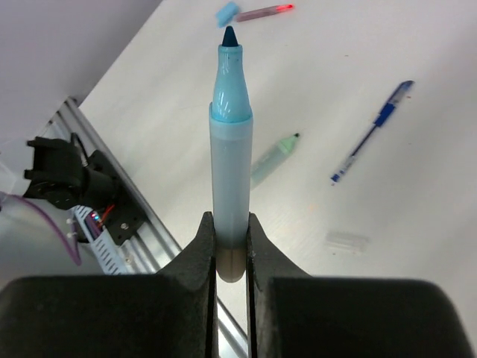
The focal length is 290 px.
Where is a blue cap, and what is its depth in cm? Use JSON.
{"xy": [227, 13], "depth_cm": 50.4}
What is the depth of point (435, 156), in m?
0.315
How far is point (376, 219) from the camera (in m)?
0.324
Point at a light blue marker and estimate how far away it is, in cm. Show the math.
Location: (229, 149)
Edges: (211, 155), (251, 153)
Apparent size = sqrt((251 - 211)^2 + (155 - 153)^2) = 40 px
Physical size: about 1.3 cm
Distance from the camera = focal length * physical size / apparent size = 290 * 1.3 / 40 = 9.4 cm
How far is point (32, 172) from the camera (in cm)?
36.6
